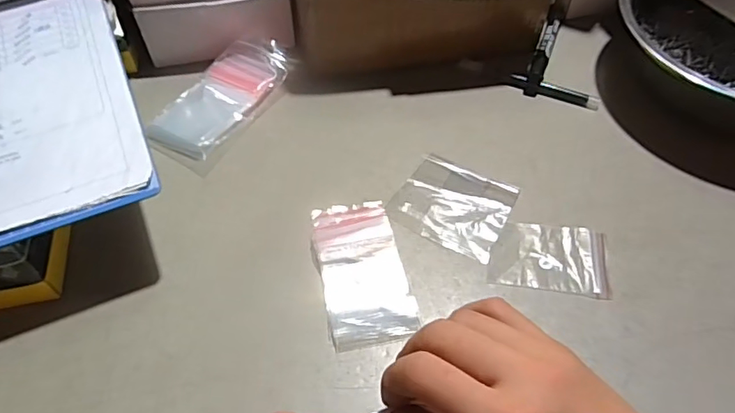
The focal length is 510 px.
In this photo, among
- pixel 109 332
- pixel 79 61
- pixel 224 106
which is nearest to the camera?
pixel 109 332

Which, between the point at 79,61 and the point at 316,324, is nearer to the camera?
the point at 316,324

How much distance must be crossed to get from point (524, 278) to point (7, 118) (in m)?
0.410

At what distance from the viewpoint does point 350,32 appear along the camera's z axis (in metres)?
0.509

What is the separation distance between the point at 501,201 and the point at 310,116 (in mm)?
196

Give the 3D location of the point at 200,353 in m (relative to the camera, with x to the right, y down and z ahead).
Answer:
(-0.117, 0.103, 0.351)

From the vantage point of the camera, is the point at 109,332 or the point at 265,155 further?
the point at 265,155

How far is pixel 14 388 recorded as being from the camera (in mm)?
338

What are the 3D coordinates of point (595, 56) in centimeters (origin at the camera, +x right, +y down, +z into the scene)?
(24.2, -15.9, 56.3)

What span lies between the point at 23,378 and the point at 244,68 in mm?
337

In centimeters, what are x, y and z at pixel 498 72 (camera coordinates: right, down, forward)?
(13.8, -14.2, 55.7)

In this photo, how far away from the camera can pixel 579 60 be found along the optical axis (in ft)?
1.834

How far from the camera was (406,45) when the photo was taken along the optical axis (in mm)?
528

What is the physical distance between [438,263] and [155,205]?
0.796ft

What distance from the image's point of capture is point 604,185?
447 millimetres

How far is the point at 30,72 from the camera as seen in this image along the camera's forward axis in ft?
1.362

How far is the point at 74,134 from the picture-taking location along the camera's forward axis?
14.66 inches

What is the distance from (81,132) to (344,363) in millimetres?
257

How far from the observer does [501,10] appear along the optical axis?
52.2 centimetres

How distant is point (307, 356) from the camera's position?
1.147 feet

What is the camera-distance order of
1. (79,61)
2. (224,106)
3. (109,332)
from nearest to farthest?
(109,332) → (79,61) → (224,106)

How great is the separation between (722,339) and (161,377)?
0.388 m
